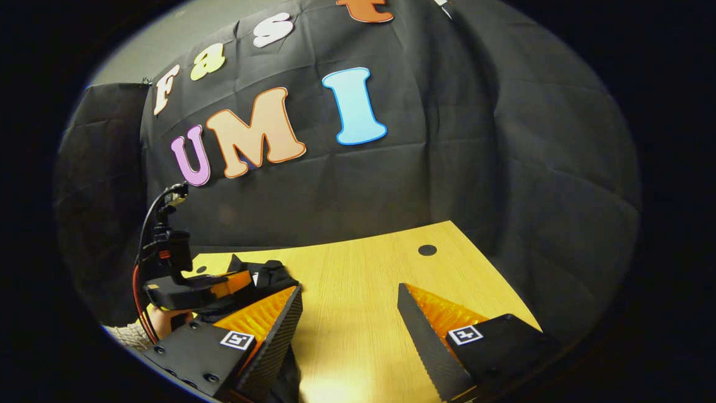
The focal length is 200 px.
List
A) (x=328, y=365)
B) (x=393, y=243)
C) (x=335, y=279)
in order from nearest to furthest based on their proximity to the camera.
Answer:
(x=328, y=365)
(x=335, y=279)
(x=393, y=243)

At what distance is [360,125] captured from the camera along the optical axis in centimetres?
63.7

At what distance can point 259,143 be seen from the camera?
667mm

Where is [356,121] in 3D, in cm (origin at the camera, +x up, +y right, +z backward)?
(30.3, -0.1, -63.3)

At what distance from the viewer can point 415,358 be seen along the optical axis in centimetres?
22.6

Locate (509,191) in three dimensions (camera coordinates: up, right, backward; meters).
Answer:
(0.058, 0.608, -0.651)

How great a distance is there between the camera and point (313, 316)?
366 mm

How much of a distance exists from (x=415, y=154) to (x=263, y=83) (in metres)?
0.634

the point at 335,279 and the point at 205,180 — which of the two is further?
the point at 205,180

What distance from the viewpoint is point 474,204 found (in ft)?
2.311

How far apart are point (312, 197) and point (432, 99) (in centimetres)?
58.4

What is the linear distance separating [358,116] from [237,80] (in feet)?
1.794

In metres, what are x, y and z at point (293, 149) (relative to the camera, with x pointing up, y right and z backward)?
(0.211, -0.223, -0.676)

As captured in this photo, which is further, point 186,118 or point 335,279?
point 186,118

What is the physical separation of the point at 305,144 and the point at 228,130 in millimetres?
347

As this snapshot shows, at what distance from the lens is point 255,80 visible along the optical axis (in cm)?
58.5

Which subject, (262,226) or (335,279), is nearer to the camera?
(335,279)

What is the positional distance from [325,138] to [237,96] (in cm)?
43.1

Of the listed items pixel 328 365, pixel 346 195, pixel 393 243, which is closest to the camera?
pixel 328 365

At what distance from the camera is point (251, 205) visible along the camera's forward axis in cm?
74.5

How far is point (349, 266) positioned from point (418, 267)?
7.34 inches

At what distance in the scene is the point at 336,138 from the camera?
25.82 inches

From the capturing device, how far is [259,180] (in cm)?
71.4
